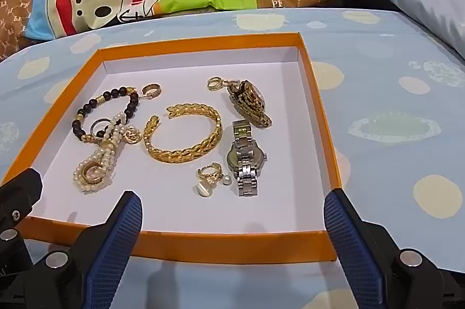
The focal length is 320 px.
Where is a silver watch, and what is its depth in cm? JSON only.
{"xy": [246, 159], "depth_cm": 19.8}
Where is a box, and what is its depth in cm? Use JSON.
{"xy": [274, 235], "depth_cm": 13.5}
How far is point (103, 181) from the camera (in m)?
0.199
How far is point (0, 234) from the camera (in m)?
0.082
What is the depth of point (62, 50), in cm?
39.6
